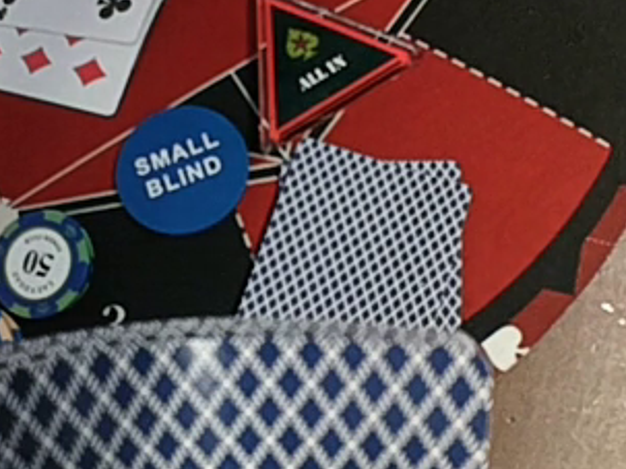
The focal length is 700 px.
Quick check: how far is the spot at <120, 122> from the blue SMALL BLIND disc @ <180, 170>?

34 mm

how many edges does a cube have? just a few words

twelve edges

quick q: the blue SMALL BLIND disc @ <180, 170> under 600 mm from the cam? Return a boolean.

true

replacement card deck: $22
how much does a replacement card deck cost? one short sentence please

a replacement card deck costs $22.

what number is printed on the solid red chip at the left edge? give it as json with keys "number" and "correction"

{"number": 50, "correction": "the chip isn't solid red, it's blue and green with a white center"}

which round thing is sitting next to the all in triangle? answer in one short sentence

the blue small blind disc is next to the all in triangle.

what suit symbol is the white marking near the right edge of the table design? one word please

spade

